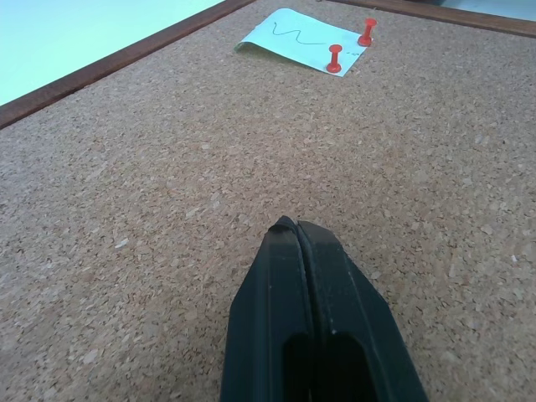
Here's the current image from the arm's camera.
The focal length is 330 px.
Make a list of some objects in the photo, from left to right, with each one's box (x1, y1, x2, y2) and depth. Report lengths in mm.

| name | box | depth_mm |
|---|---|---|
| cork board | [0, 0, 536, 401] | 121 |
| light blue paper note | [236, 8, 366, 77] | 197 |
| red push pin | [327, 44, 343, 74] | 175 |
| red push pin | [358, 18, 377, 47] | 194 |

